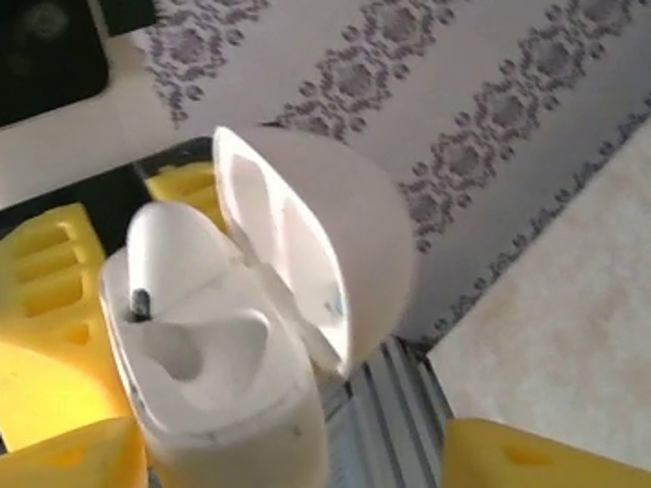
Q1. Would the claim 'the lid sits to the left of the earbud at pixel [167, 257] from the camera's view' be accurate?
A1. No.

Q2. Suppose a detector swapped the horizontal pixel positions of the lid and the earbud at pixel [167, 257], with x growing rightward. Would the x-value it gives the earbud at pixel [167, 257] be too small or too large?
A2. Too large.

